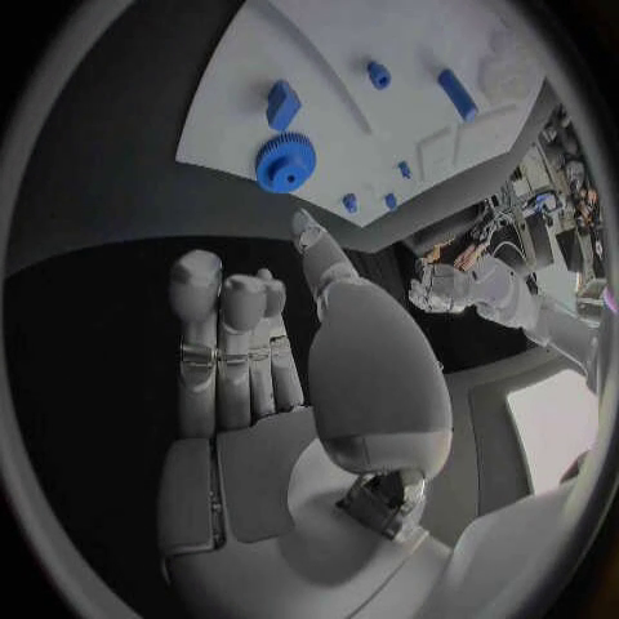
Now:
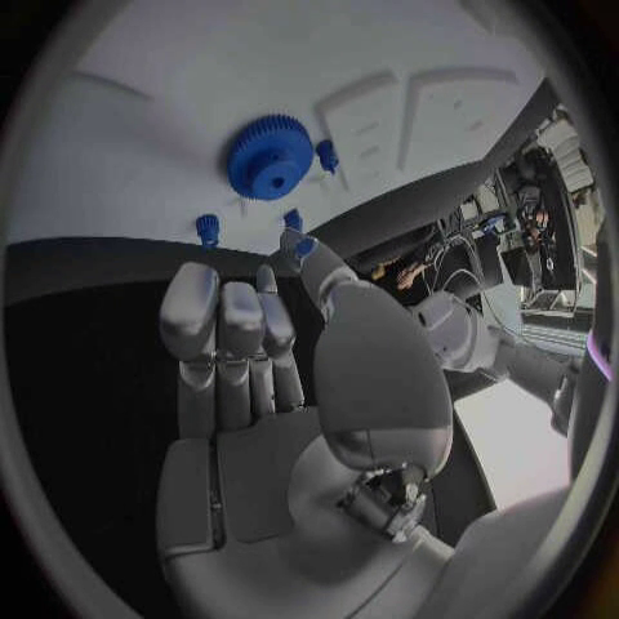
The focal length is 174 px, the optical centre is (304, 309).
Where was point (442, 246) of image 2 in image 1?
[496, 225]
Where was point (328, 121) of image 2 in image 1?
[422, 152]
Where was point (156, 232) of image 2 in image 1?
[320, 199]
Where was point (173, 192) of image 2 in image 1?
[345, 177]
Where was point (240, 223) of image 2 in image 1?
[362, 200]
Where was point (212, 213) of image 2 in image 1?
[354, 192]
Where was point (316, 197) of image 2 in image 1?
[405, 185]
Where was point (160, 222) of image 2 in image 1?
[327, 193]
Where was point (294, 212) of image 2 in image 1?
[393, 194]
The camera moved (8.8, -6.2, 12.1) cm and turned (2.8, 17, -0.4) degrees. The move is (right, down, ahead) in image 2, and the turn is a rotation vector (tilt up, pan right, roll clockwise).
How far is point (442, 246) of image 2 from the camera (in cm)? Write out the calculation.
Match in image 1: (496, 225)
Lens distortion: too large to triangulate
Depth by eye ~ 89.1 cm
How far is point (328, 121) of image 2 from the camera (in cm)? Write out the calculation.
Match in image 1: (422, 152)
Lens distortion: too large to triangulate
Depth by eye ~ 8.3 cm
